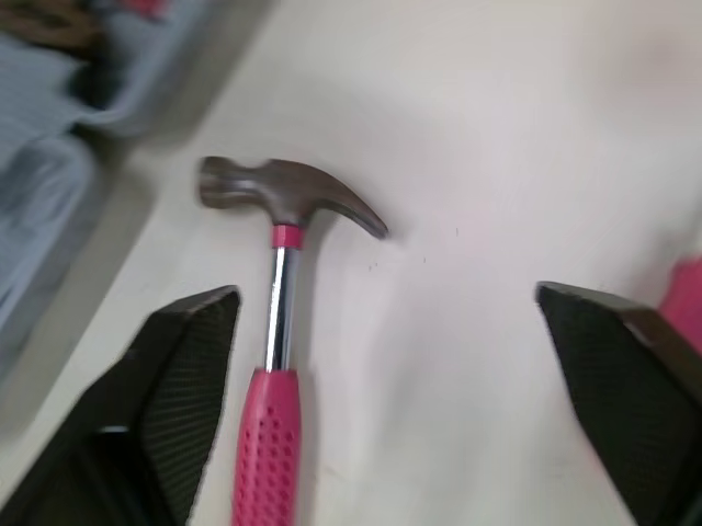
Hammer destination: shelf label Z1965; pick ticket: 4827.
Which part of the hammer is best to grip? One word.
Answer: Handle
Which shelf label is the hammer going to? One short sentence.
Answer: The hammer goes to shelf label Z1965.
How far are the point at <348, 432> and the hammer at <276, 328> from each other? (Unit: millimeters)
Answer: 47 millimetres.
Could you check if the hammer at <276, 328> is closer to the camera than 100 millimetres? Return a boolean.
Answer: False
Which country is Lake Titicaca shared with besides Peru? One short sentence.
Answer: Peru shares Lake Titicaca with Bolivia.
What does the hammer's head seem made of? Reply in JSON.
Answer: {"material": "metal"}
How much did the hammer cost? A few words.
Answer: Can't tell from the photo.
